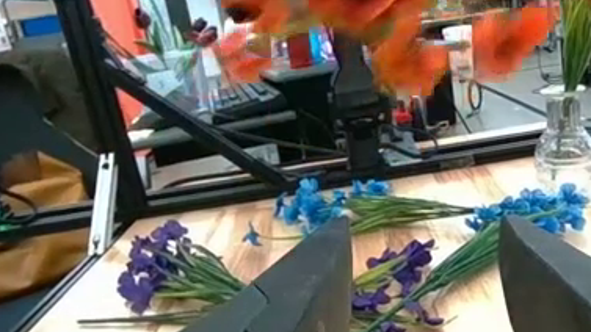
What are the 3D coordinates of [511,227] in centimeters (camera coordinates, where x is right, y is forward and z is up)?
(4.4, 9.7, -1.3)

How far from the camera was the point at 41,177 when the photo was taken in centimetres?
186.9

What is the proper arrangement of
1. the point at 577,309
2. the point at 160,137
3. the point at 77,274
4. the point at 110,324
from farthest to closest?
1. the point at 160,137
2. the point at 77,274
3. the point at 110,324
4. the point at 577,309

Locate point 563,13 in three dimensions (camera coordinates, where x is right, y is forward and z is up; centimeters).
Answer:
(28.4, 49.3, 16.3)

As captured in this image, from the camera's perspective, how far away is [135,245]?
606 mm

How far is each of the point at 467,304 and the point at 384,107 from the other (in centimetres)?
38.5

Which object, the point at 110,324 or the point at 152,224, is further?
the point at 152,224

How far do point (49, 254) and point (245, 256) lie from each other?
1.093 m

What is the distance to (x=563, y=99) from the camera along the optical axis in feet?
1.735

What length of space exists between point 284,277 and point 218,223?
2.393 ft

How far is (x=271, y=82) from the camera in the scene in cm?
121.3

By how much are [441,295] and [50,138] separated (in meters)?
1.736

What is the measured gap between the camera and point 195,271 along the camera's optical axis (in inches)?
21.73

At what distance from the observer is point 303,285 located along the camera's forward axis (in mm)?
74

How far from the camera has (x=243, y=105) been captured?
3.961 feet

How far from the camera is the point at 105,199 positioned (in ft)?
2.640

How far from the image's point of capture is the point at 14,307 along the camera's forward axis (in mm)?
1607

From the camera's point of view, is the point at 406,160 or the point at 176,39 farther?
the point at 176,39

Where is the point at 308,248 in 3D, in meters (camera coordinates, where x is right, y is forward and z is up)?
(0.003, 0.088, -0.014)

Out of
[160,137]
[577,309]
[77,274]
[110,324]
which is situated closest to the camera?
[577,309]

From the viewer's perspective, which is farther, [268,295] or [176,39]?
[176,39]

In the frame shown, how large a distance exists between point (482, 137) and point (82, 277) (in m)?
0.650

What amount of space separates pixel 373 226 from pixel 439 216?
8.0 cm
